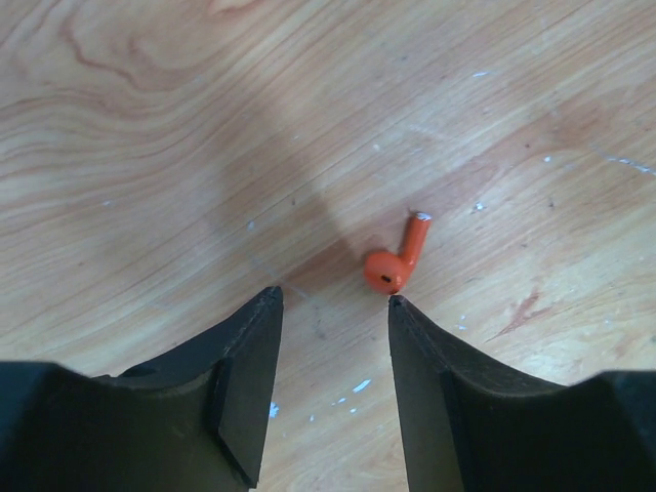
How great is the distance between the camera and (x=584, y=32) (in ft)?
0.433

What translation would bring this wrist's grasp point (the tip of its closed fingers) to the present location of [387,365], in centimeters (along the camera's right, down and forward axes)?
(2.3, 3.0, 1.9)

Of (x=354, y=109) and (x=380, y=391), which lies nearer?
(x=354, y=109)

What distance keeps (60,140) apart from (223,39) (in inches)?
2.47

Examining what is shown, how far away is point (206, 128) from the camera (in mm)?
132

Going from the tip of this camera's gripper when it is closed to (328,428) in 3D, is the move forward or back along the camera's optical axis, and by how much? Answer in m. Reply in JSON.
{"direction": "forward", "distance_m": 0.028}

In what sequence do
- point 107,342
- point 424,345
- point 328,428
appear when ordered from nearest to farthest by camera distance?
point 424,345 < point 107,342 < point 328,428

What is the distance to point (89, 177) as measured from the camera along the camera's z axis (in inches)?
5.27

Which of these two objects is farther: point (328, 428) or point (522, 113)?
point (328, 428)

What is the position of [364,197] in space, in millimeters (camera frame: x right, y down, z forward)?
(11, -19, 144)

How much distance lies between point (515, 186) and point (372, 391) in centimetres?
10.1

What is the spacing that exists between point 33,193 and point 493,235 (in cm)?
16.5

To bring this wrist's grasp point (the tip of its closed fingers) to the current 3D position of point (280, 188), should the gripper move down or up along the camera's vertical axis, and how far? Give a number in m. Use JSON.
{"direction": "up", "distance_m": 0.040}

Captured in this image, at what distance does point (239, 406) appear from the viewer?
0.090 m

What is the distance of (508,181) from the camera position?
0.482ft

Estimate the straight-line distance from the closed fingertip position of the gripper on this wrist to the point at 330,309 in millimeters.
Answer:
10

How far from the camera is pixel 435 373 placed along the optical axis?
0.253 ft

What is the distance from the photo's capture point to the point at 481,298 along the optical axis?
0.162 m

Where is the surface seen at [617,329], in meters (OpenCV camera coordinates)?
(0.124, 0.035, 0.173)

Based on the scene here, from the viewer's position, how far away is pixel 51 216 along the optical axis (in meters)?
0.137

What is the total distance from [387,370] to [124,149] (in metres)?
0.131

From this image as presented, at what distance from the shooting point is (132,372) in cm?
7.3

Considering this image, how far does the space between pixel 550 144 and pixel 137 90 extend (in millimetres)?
143

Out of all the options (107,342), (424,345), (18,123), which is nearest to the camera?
(424,345)

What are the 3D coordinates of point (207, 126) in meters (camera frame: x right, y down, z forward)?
(-0.042, -0.041, 0.132)

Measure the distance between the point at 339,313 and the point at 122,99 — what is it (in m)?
0.106

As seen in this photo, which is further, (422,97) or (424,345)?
(422,97)
